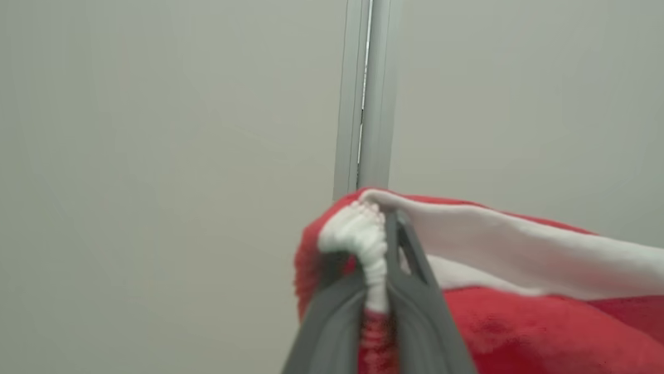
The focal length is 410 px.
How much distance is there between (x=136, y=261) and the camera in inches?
16.85

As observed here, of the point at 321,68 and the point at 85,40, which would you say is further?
the point at 321,68

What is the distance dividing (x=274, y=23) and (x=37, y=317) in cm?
37.8

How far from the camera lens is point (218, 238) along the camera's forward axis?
0.453 m

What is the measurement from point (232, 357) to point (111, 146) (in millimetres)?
251

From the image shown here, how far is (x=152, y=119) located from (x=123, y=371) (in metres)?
0.252

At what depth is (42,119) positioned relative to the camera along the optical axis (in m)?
0.407

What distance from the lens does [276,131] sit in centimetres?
47.7

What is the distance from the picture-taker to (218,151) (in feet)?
1.496

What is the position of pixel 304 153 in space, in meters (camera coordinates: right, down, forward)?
(-0.031, -0.039, 0.486)

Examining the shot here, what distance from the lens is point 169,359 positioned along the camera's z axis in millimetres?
434

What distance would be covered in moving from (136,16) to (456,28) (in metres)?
0.377

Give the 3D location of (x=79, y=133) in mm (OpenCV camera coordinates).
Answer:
(-239, -50, 417)

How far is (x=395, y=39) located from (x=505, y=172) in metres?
0.240

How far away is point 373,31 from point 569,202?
394mm

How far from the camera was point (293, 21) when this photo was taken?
0.485 metres

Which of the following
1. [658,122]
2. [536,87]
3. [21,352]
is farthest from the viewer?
[658,122]

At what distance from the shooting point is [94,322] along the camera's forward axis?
414 millimetres

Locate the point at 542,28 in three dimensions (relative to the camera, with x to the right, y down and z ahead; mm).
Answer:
(312, -237, 573)

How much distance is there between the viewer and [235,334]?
1.494 feet

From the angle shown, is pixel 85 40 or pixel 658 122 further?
pixel 658 122

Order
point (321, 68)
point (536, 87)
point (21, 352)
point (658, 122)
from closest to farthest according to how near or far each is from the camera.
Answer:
1. point (21, 352)
2. point (321, 68)
3. point (536, 87)
4. point (658, 122)

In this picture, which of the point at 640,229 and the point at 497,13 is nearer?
the point at 497,13
